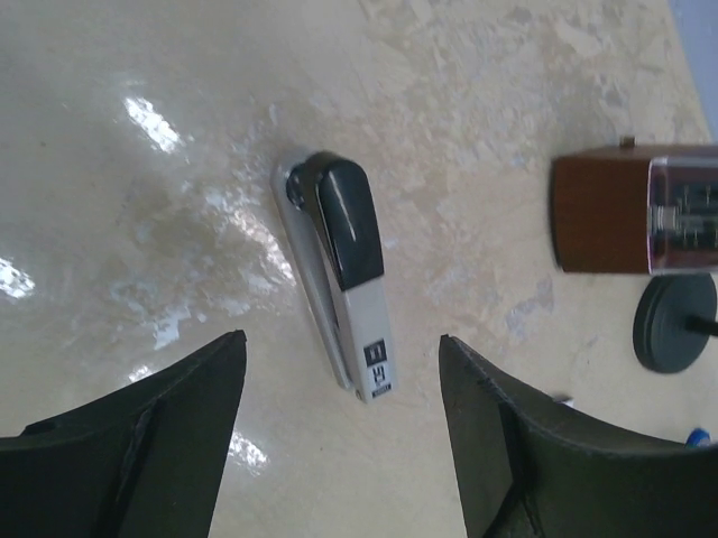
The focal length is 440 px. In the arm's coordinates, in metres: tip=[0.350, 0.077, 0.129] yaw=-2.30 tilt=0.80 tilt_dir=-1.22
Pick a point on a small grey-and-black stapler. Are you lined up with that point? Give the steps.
Small grey-and-black stapler: at (342, 281)
Where the gripper would land if it went straight down: (261, 286)
Offset right in the picture ~ 0.028 m
Offset up in the picture ~ 0.009 m
Picture right, in the arm's axes = (cos(yaw), sin(yaw)) = (cos(-2.30), sin(-2.30)) = (-0.666, -0.746)
Picture up, in the arm's axes = (-sin(yaw), cos(yaw)) = (0.746, -0.666)
Move = offset right * picture right + offset up * picture up = 0.028 * (-0.666, -0.746) + 0.009 * (0.746, -0.666) = (-0.012, -0.027) m
Target = tip + move = (0.350, 0.077) + (-0.012, -0.027) = (0.338, 0.050) m
Length of the move = sqrt((-0.012)**2 + (-0.027)**2) = 0.030 m
Lined up (within 0.02 m)? 0.030 >= 0.02, so no
